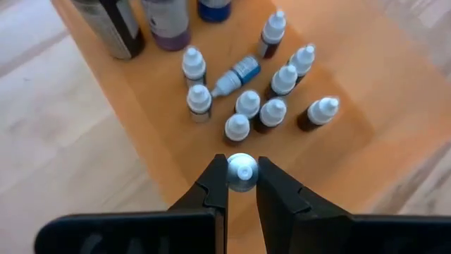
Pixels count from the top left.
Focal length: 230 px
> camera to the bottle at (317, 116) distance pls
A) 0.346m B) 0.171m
B
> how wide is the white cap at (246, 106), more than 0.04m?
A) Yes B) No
B
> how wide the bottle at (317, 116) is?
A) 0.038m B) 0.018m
B
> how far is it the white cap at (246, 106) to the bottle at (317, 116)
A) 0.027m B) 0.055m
B
